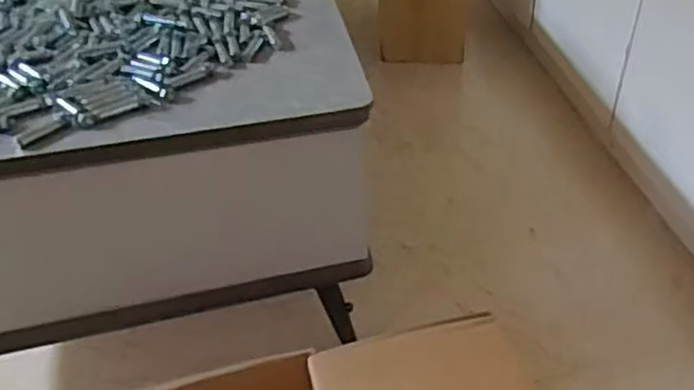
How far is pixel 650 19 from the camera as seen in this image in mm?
1085

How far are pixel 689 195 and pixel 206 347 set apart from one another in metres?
0.852

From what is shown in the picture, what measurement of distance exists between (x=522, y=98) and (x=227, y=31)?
93.9 centimetres

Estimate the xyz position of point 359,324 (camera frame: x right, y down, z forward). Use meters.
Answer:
(0.027, 0.201, 1.059)

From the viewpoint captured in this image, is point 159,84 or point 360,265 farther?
point 360,265

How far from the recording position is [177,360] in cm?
112.5

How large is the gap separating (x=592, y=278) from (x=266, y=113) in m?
0.676

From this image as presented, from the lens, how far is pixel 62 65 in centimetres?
78.3

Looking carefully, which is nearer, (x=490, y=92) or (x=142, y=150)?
(x=142, y=150)

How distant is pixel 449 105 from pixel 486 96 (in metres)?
0.100

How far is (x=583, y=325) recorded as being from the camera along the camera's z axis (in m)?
1.057

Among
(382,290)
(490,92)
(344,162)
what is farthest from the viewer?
(490,92)

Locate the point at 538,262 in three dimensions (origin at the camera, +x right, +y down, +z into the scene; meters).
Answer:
(0.341, 0.119, 1.148)

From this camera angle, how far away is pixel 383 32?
1619mm

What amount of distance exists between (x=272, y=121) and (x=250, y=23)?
0.184 metres

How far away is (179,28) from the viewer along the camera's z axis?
83.3 centimetres

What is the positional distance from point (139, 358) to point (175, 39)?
1.747 feet

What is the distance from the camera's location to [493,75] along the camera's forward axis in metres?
1.654

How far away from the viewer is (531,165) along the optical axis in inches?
53.38

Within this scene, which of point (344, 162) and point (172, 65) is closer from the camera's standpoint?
point (172, 65)

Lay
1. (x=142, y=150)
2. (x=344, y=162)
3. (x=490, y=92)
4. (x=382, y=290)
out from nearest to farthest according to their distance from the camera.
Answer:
(x=142, y=150) → (x=344, y=162) → (x=382, y=290) → (x=490, y=92)

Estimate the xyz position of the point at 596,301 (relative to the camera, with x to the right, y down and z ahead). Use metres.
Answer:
(0.423, 0.180, 1.079)

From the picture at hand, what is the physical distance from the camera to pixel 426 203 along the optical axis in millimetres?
1270
